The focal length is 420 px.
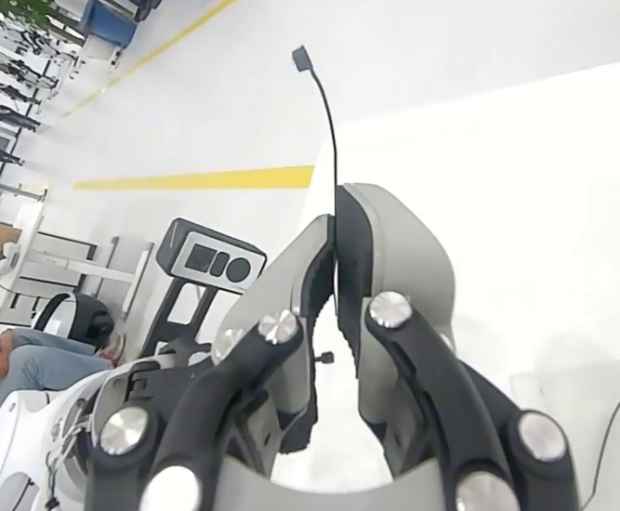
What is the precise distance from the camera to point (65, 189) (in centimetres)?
473.7

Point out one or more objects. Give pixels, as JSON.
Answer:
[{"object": "black zip tie", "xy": [329, 125]}]

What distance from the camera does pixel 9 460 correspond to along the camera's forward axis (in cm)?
28.2

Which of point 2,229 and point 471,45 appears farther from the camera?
point 2,229

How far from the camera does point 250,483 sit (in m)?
0.066

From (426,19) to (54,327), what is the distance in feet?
8.548

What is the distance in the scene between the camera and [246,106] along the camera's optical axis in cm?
229.8

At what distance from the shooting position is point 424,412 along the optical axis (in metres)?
0.071

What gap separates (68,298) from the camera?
2.696m

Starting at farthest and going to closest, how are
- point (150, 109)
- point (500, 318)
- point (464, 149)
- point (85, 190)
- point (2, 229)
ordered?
point (85, 190)
point (150, 109)
point (2, 229)
point (464, 149)
point (500, 318)

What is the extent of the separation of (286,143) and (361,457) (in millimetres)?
1679

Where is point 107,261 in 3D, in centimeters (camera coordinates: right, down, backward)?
(-149.7, 2.3, -319.8)

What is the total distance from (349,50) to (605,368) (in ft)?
5.828

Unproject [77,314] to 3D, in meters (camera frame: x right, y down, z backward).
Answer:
(-1.368, 0.330, -2.596)

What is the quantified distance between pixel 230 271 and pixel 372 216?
0.683 ft

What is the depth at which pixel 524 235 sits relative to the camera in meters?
0.322

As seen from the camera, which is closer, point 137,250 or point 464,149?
point 464,149

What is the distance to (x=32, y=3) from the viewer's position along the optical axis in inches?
166.95
